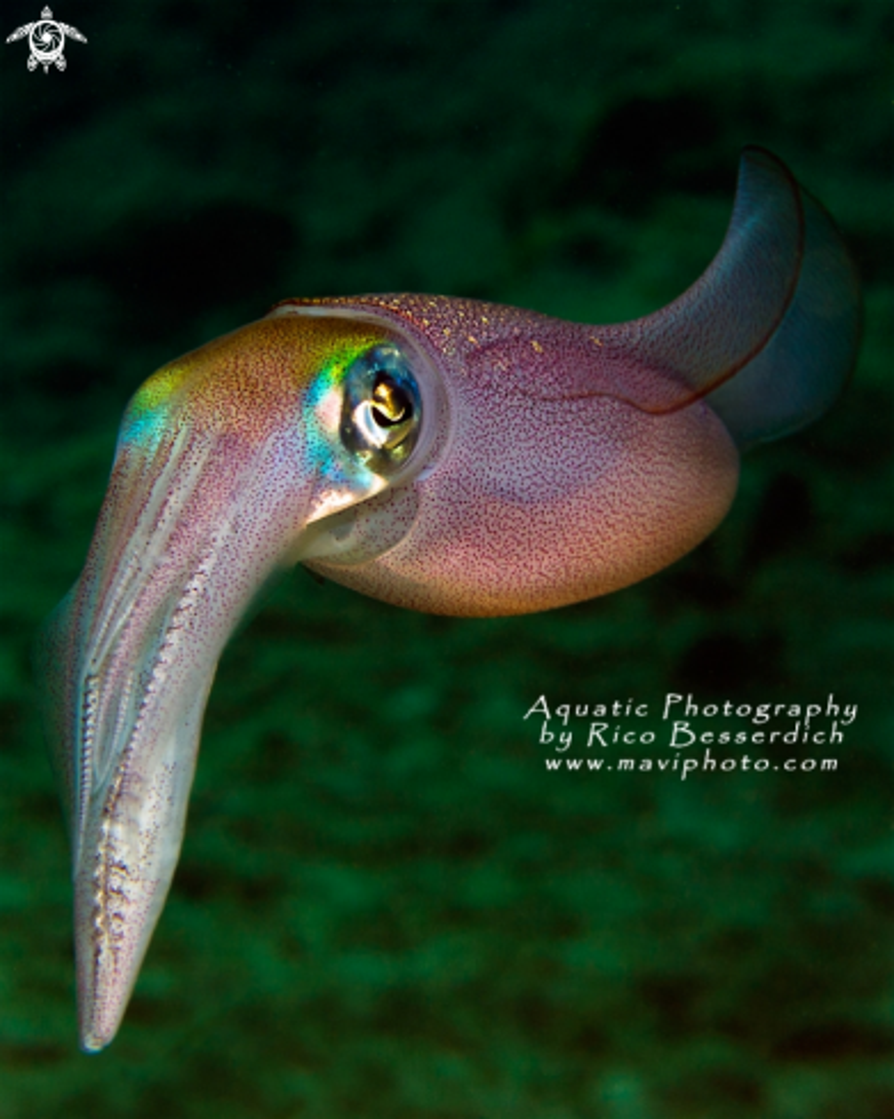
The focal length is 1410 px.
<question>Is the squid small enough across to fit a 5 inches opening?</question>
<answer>yes</answer>
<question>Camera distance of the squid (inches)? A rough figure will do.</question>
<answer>10 inches</answer>
